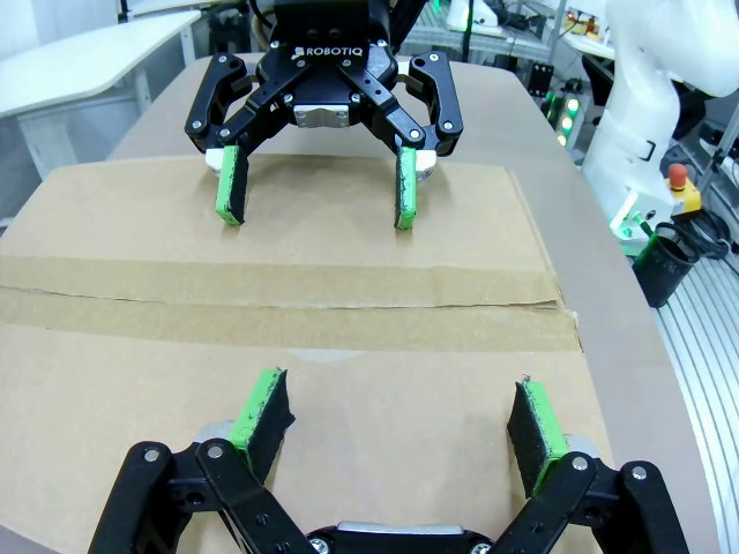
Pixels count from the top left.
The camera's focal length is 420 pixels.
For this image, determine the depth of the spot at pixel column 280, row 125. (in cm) about 23 centimeters
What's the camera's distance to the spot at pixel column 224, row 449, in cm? about 10 centimeters
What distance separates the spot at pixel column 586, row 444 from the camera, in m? about 0.10 meters
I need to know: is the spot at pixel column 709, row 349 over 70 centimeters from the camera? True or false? false
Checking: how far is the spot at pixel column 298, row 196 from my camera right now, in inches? about 9 inches
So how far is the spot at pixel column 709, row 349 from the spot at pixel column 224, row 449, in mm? about 641 millimeters
